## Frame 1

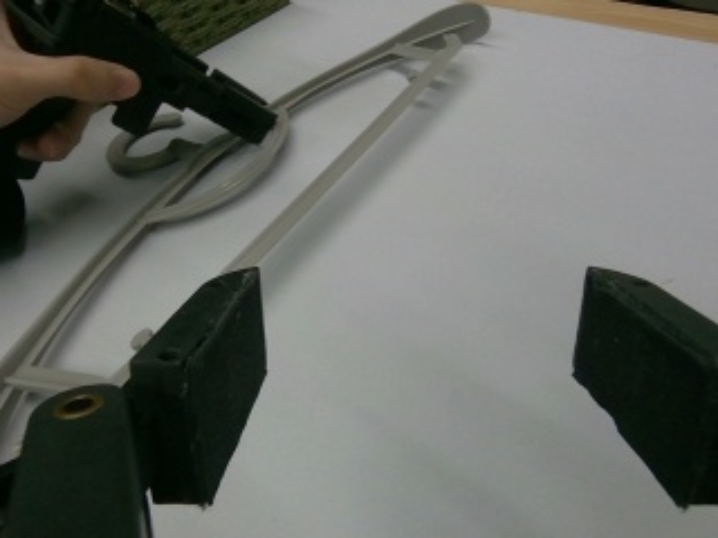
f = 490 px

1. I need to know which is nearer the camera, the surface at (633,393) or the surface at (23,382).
surface at (633,393)
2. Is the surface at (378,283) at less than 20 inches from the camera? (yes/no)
yes
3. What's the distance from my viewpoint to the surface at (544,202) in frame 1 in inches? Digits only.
9.7
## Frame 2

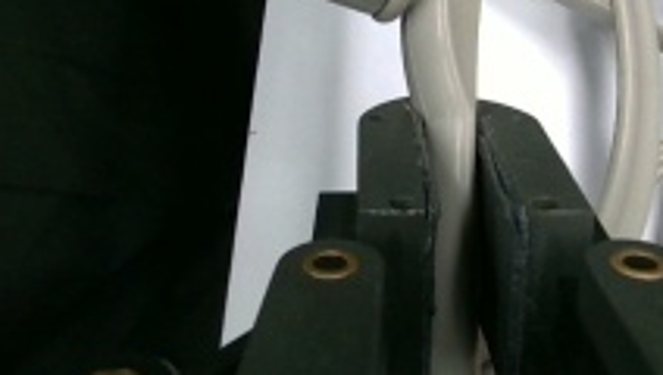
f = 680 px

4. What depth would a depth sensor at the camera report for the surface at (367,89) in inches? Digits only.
10.0
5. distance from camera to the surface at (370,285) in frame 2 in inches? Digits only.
2.6
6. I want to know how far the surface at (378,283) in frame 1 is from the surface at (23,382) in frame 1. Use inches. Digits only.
6.4
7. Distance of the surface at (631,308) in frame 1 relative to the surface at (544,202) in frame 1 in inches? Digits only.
6.9
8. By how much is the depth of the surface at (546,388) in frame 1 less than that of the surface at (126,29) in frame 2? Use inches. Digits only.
5.5
